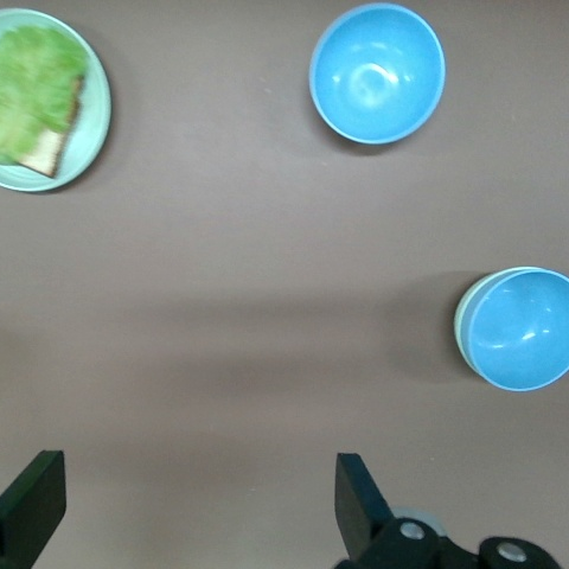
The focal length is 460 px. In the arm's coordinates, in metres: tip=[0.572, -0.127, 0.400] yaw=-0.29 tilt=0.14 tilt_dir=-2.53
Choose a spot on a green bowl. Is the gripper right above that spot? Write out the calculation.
Green bowl: pixel (460, 330)
Spot straight below the gripper: (251, 276)
Error right in the image ≈ 0.234 m
Error up in the image ≈ -0.054 m
Image right, in the arm's axes = (cos(yaw), sin(yaw)) = (cos(-0.29), sin(-0.29)) = (0.958, -0.286)
Image up, in the arm's axes = (-sin(yaw), cos(yaw)) = (0.286, 0.958)
Move = error right × image right + error up × image up = 0.234 × (0.958, -0.286) + (-0.054) × (0.286, 0.958) = (0.209, -0.119) m
Goal = tip + move = (0.572, -0.127) + (0.209, -0.119) = (0.781, -0.246) m
Distance to move = √(0.209² + (-0.119)²) = 0.241 m
Lined up (within 0.02 m)? 0.241 ≥ 0.02, so no
